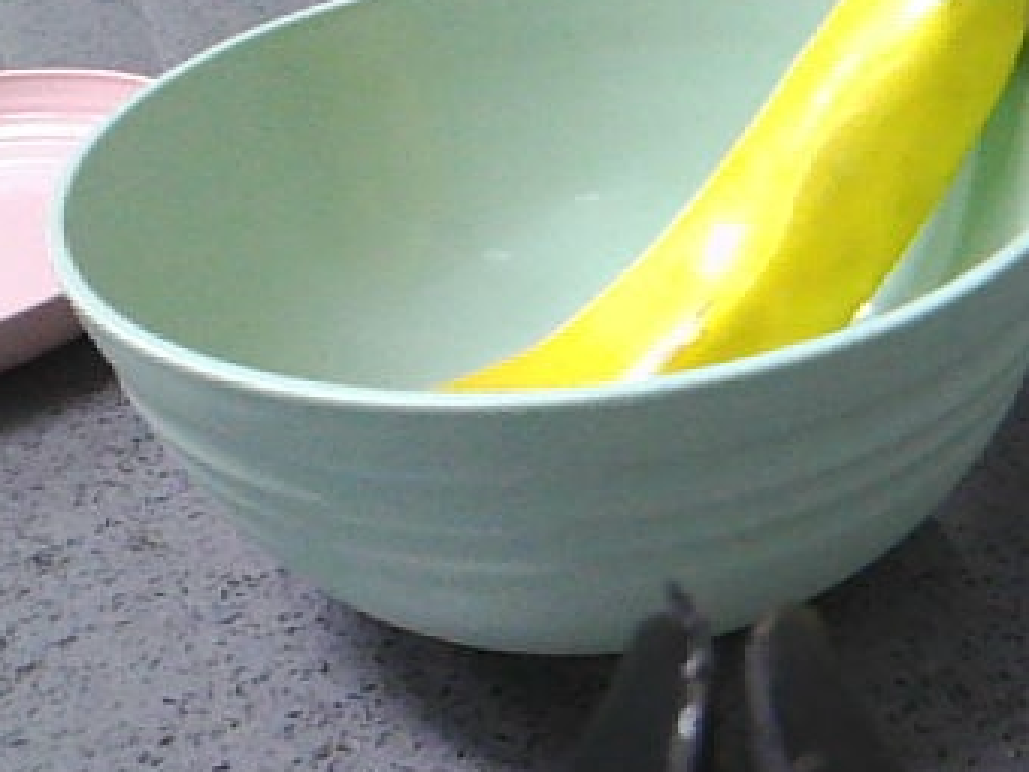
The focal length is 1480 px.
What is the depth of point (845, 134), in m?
0.29
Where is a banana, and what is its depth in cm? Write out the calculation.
Location: (867, 125)
Opposite edges: (734, 147), (872, 286)
Size in pixels = √((872 - 734)² + (286 - 147)²) = 196 px
Actual size ≈ 4.1 cm
Depth = focal length · actual size / size in pixels = 1480 · 4.1 / 196 = 31.0 cm
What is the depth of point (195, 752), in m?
0.28
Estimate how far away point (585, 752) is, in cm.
9.1
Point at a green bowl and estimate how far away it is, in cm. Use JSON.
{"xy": [355, 201], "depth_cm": 35.7}
